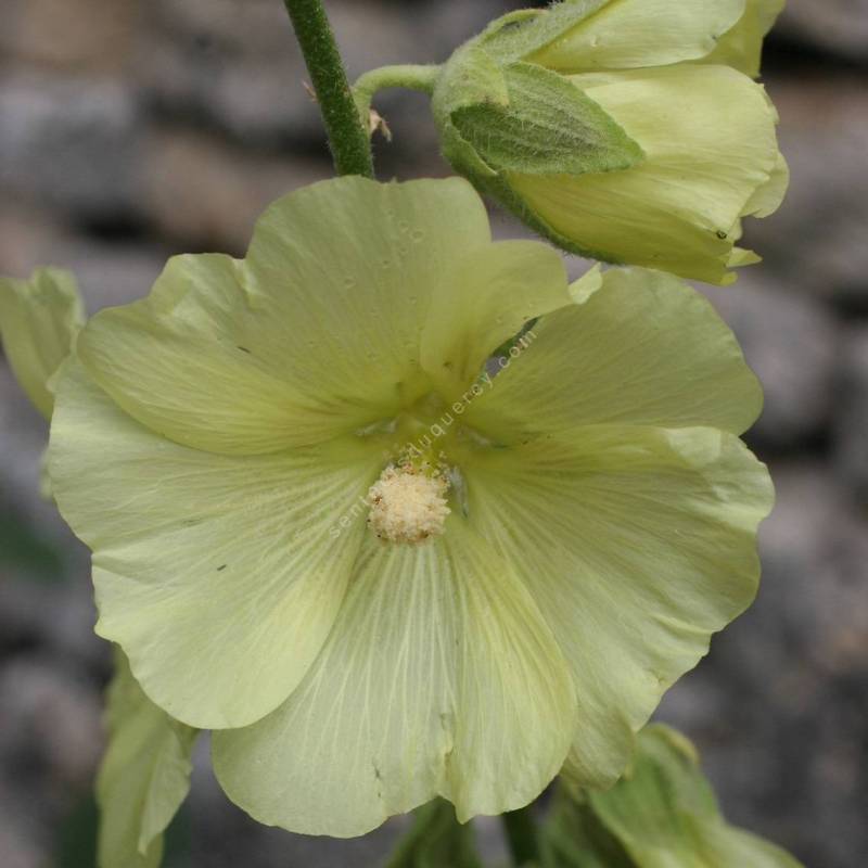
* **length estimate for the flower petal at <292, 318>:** 4cm
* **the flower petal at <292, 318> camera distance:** 21cm
